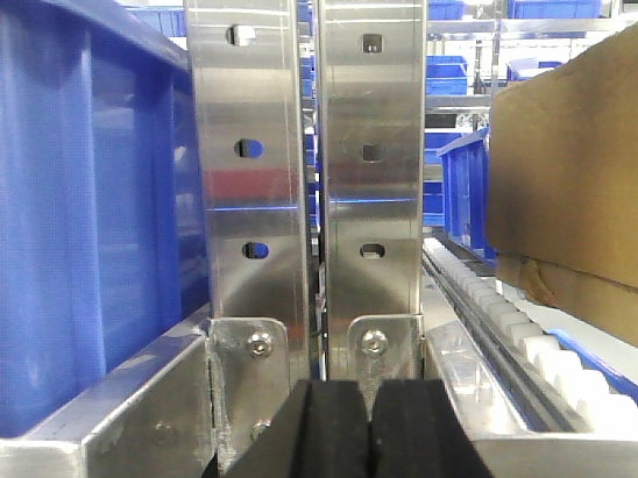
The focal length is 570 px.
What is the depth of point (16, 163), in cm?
19.1
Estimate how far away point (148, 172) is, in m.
0.29
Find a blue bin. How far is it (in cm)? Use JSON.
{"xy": [105, 261], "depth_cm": 24.6}
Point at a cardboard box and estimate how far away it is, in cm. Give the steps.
Location: (617, 223)
Edge pixels: (616, 35), (616, 335)
Apparent size = 335 - 35 = 300 px
Real size ≈ 19.2 cm
Distance = focal length · real size / apparent size = 570 · 19.2 / 300 = 36.5 cm
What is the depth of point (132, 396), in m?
0.21
